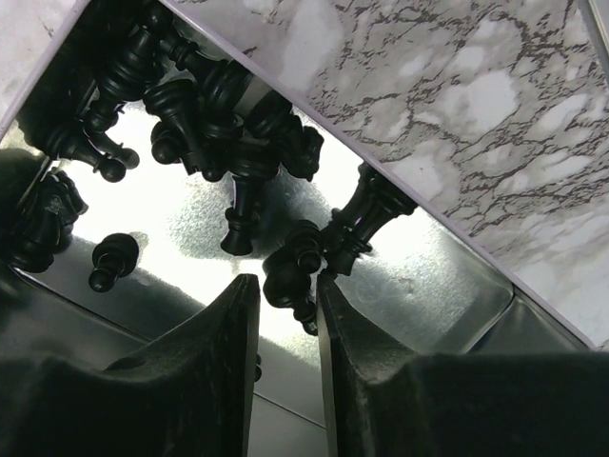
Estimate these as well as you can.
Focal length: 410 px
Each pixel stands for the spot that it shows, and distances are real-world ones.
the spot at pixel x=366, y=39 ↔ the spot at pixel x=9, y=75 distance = 12.0 centimetres.
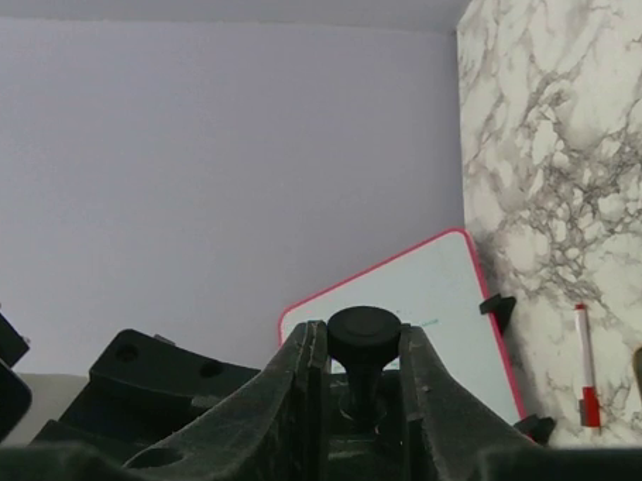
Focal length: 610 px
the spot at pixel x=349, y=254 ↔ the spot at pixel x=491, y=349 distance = 29.9 centimetres.
